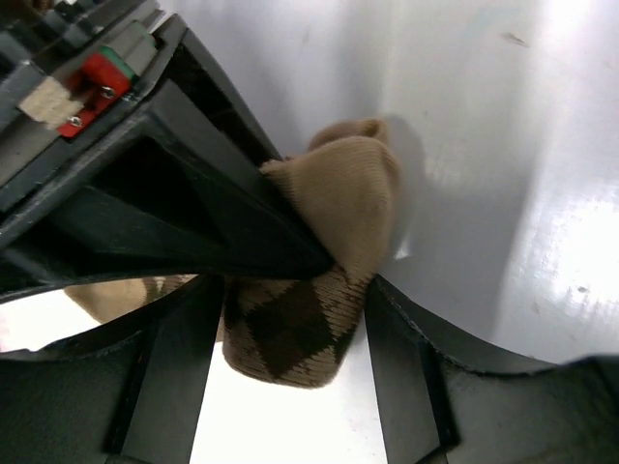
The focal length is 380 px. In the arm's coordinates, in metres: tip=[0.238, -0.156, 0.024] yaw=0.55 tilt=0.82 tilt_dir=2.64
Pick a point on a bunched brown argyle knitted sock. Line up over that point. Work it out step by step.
Bunched brown argyle knitted sock: pixel (338, 208)
Where the gripper would land: (293, 279)
Error right in the image ~ 0.025 m
Error up in the image ~ 0.031 m
Image right, in the arm's axes = (cos(yaw), sin(yaw)) = (cos(0.55), sin(0.55)) = (0.853, 0.523)
Image up, in the arm's axes = (-sin(yaw), cos(yaw)) = (-0.523, 0.853)
Move = error right * image right + error up * image up = 0.025 * (0.853, 0.523) + 0.031 * (-0.523, 0.853) = (0.005, 0.040) m
Goal = tip + move = (0.238, -0.156) + (0.005, 0.040) = (0.243, -0.116) m
Distance to move = sqrt(0.005**2 + 0.040**2) = 0.040 m
Lined up before the move (within 0.02 m)? 0.040 >= 0.02, so no
